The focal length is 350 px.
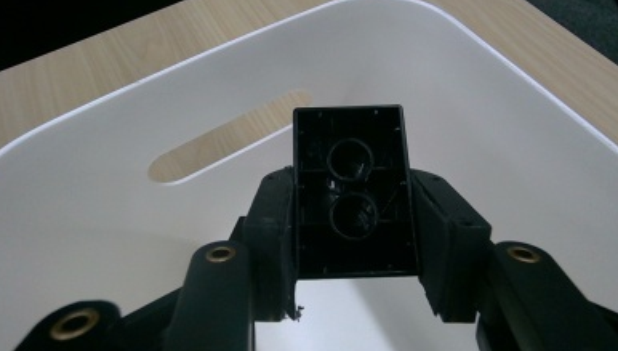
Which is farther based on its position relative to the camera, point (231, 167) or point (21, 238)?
point (231, 167)

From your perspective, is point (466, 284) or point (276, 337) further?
point (276, 337)

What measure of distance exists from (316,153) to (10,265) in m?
0.104

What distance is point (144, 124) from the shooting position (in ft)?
0.433

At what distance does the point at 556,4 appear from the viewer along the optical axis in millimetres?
1244

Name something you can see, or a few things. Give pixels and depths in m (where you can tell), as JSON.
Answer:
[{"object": "white bin", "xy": [541, 132], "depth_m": 0.117}, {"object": "black brick", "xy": [353, 193]}]

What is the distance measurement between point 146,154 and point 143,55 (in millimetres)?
240

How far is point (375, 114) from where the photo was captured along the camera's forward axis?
0.091 metres

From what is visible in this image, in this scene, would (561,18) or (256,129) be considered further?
(561,18)

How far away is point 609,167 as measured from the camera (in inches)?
4.03

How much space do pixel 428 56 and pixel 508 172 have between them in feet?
0.190

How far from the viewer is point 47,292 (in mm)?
122

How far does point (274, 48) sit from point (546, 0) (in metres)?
1.557

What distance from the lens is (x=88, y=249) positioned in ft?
0.482

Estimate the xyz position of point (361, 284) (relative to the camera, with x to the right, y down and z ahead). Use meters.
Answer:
(0.034, 0.070, 0.224)

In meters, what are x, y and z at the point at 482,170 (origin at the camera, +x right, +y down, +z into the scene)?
(0.077, -0.002, 0.152)

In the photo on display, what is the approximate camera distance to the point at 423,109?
164 millimetres

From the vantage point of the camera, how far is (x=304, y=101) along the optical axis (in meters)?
0.300
